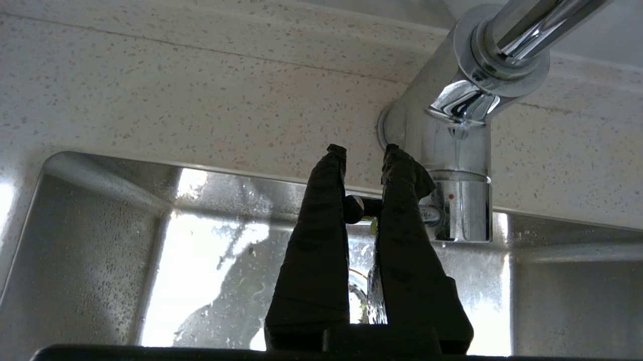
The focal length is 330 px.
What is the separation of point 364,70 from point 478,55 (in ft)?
0.347

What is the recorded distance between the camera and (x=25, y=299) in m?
0.211

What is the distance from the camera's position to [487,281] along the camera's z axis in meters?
0.424

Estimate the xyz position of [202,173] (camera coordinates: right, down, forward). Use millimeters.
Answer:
(-85, -9, 231)

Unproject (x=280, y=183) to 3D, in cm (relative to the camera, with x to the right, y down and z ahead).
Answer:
(-3.1, -0.2, 23.2)

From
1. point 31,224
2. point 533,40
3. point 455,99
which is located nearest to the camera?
point 533,40

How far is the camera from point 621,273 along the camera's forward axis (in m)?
0.314

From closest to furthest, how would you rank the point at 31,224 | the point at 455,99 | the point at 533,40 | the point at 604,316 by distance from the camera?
the point at 533,40 < the point at 455,99 < the point at 31,224 < the point at 604,316

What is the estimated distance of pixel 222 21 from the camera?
21.4 cm

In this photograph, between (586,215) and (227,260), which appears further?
(227,260)

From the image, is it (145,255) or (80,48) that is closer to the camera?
(80,48)

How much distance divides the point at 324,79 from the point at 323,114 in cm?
2.5

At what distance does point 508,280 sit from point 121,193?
1.491 feet

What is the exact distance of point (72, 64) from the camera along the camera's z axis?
0.222m

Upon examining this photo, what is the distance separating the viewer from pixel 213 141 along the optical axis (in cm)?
22.4

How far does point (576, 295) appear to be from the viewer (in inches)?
14.16

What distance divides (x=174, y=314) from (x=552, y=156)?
0.425m

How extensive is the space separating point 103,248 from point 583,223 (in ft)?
1.273

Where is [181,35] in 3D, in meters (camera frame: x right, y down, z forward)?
(-0.098, -0.105, 0.224)

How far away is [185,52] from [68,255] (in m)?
0.173

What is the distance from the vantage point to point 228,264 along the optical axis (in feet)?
1.358

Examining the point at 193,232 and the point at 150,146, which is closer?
the point at 150,146

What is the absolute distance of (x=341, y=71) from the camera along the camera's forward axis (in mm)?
234
